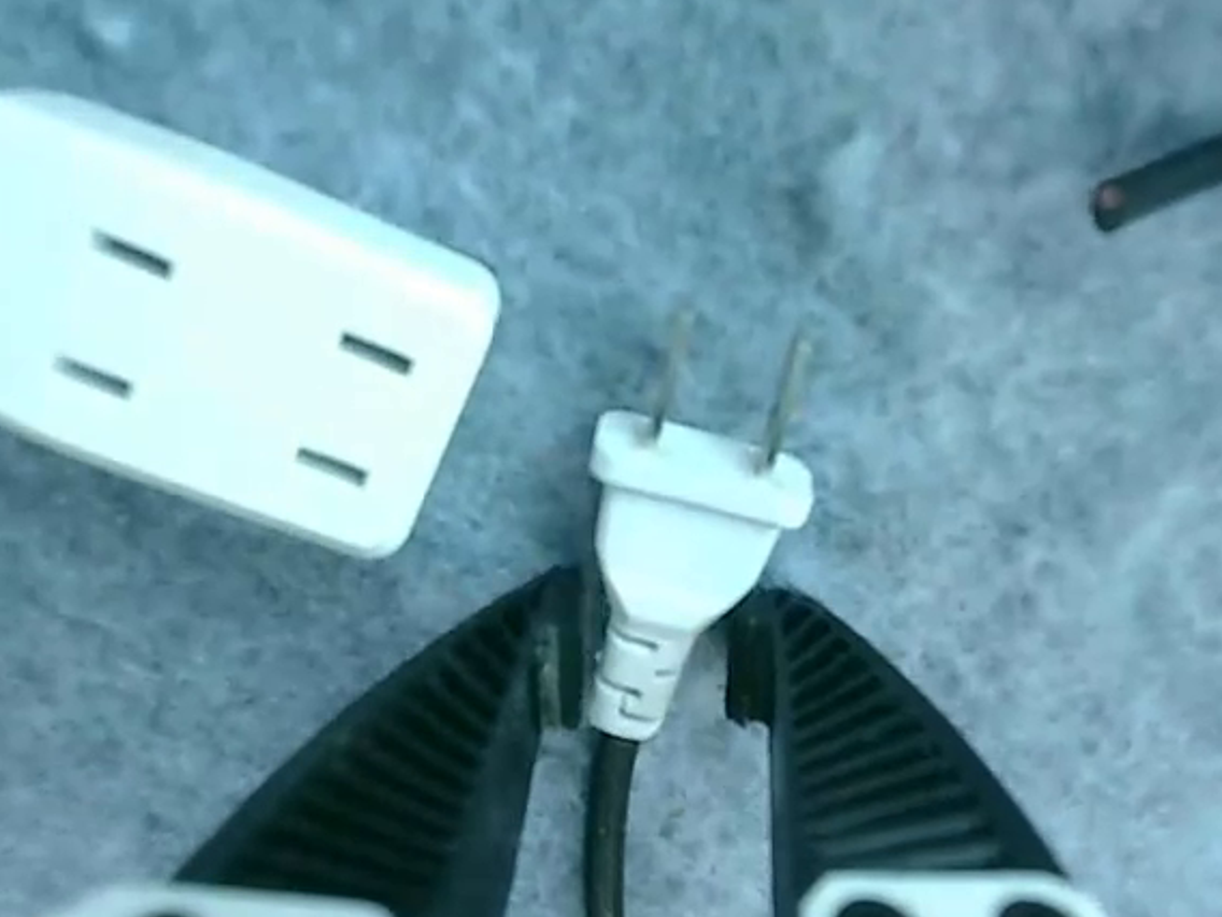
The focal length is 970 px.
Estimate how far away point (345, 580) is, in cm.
11.5
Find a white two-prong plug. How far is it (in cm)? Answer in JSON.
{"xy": [685, 524], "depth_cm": 10.1}
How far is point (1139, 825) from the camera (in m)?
0.131
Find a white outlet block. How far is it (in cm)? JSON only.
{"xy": [203, 321], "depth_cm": 8.8}
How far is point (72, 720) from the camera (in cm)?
12.2
